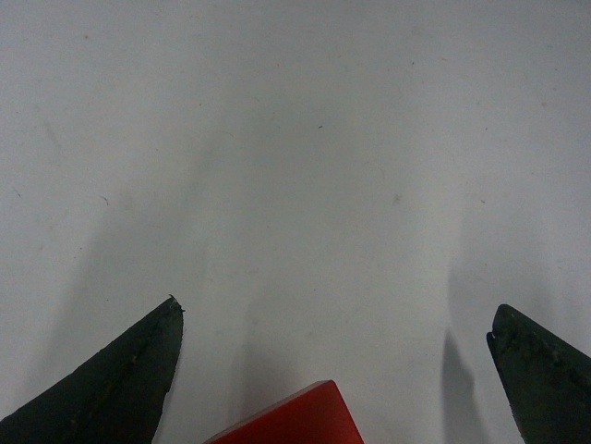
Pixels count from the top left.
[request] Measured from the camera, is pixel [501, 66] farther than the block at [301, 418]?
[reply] yes
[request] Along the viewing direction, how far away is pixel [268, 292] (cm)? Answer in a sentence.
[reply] It's about 13 centimeters away.
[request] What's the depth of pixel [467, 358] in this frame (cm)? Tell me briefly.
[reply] Close to 12 centimeters.
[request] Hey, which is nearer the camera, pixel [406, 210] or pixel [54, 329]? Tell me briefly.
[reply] Closer: pixel [54, 329]
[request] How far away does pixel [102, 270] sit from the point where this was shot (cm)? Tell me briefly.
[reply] Approximately 13 centimeters.
